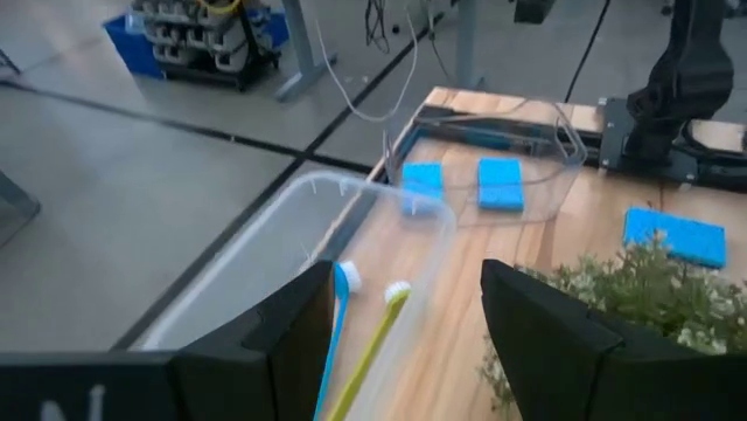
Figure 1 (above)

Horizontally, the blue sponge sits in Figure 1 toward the right.
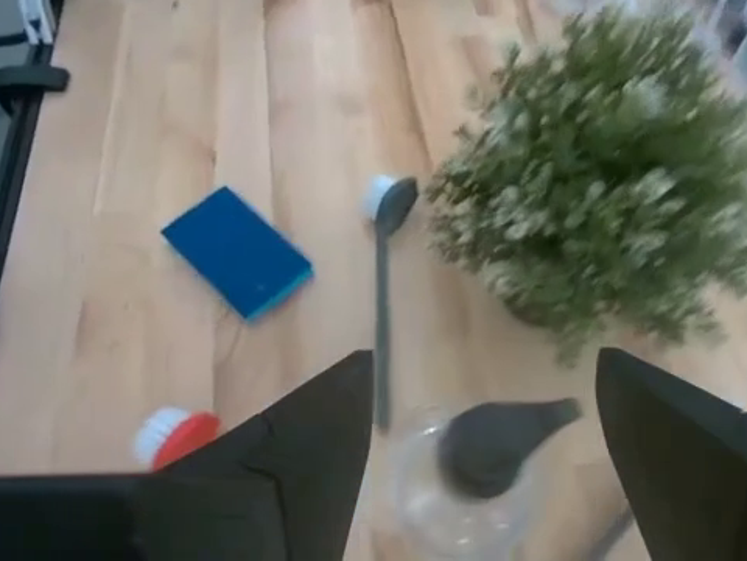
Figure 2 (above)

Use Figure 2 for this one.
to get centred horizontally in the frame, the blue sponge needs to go right.
